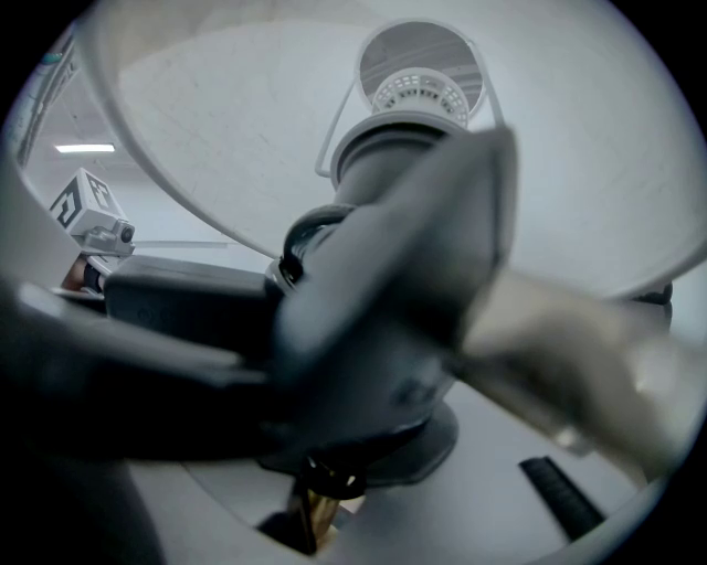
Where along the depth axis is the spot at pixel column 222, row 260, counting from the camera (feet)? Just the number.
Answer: 11.6
